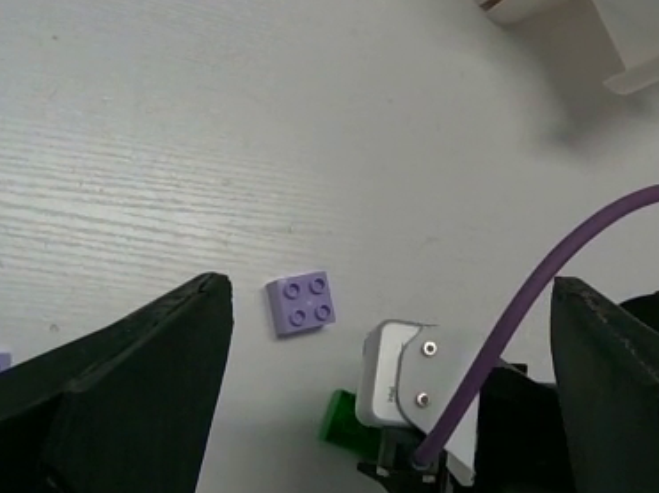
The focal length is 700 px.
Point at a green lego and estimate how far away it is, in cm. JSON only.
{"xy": [341, 428], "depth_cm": 40.9}
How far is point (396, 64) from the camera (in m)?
0.503
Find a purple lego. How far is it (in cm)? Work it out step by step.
Pixel: (302, 307)
Edge pixels: (270, 310), (329, 297)
Span in pixels = √((329 − 270)² + (310 − 297)²) = 60 px
True span ≈ 3.5 cm
Depth = focal length × true span / span in pixels = 700 × 3.5 / 60 = 40.8 cm
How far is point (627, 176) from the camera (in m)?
0.597
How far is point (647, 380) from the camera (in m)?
0.088
